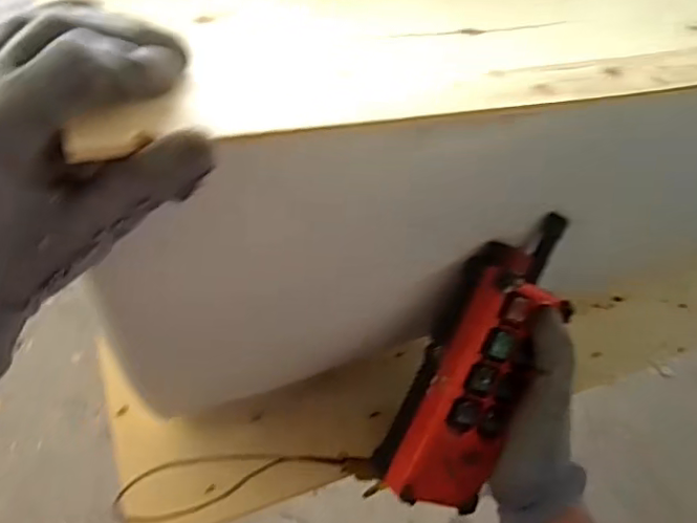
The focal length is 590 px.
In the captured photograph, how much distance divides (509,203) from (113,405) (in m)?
0.310

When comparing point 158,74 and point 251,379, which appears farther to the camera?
point 251,379

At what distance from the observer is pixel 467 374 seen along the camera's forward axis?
0.376 metres

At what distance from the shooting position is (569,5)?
37.1cm

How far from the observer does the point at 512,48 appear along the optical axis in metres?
0.325

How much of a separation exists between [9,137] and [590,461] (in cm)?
178.8

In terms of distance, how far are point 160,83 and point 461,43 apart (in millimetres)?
176

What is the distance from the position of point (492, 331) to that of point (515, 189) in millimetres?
93

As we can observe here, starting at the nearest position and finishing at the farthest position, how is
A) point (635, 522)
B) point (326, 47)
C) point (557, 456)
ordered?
point (326, 47) < point (557, 456) < point (635, 522)

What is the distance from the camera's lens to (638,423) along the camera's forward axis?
1743 mm

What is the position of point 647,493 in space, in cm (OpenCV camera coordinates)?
(81.3, 62.7, 167.2)

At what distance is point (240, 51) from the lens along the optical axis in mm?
287

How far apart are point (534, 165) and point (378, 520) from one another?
1.420 metres

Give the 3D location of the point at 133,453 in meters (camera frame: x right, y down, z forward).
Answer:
(-0.145, 0.129, 0.402)

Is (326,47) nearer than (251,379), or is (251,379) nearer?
(326,47)

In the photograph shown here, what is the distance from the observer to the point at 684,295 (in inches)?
24.37

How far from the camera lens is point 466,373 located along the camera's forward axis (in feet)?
1.229

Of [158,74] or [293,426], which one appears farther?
[293,426]

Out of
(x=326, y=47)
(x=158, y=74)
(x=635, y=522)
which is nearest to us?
(x=158, y=74)

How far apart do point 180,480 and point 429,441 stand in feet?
0.536

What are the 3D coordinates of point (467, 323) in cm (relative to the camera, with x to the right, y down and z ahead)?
(7.5, 3.8, 37.8)

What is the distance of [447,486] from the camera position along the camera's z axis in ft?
1.310

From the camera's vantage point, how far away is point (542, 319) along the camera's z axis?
38.2 centimetres
